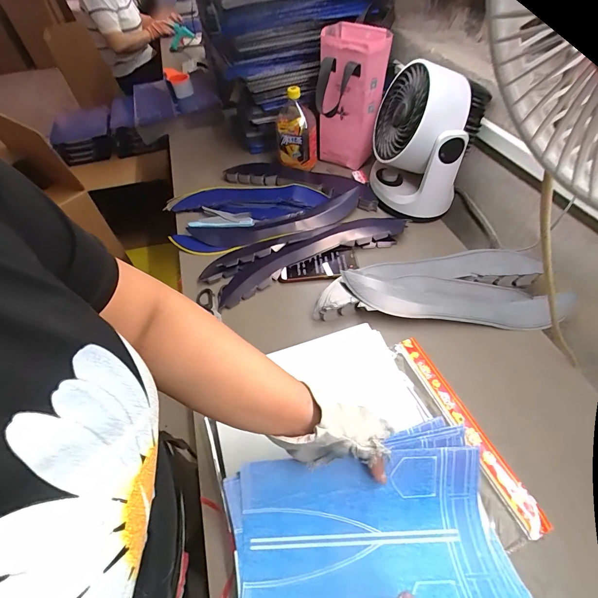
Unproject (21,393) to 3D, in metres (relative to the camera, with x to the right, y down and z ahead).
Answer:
(-0.120, 0.041, 0.146)

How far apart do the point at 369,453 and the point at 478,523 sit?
177 mm

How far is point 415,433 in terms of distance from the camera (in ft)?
1.341

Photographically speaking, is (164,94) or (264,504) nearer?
(264,504)

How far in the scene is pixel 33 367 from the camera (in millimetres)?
152

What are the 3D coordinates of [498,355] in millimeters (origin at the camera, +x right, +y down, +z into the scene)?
(337, 96, 569)

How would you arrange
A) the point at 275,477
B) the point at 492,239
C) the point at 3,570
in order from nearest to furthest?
the point at 3,570 < the point at 275,477 < the point at 492,239

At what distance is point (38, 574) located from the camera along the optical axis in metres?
0.134

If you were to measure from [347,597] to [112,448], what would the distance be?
339 millimetres

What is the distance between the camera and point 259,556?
38.9cm

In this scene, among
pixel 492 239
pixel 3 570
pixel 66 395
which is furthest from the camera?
pixel 492 239

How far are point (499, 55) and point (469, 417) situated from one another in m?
0.481

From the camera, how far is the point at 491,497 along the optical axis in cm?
43.9

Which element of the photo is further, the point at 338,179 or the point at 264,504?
the point at 338,179

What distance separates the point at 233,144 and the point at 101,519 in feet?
3.689

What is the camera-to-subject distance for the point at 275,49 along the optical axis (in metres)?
0.840

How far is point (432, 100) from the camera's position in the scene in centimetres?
70.2

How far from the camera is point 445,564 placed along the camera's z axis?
0.376 metres

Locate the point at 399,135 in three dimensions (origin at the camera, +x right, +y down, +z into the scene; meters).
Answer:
(0.216, -0.350, 0.723)

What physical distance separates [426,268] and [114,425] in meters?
0.600

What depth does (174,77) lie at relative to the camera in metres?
1.256

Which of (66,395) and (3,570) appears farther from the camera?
(66,395)

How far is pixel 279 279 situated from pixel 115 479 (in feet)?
1.774
